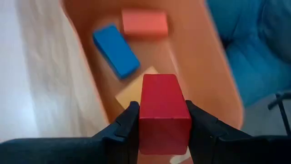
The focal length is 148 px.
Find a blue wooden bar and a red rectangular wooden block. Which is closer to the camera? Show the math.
Blue wooden bar: pixel (116, 50), depth ≈ 17.3 cm
Red rectangular wooden block: pixel (163, 109), depth ≈ 8.4 cm
Depths: 8.4 < 17.3
Closer to the camera: red rectangular wooden block
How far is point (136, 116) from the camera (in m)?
0.080
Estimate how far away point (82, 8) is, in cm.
15.4
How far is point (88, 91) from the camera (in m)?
0.189
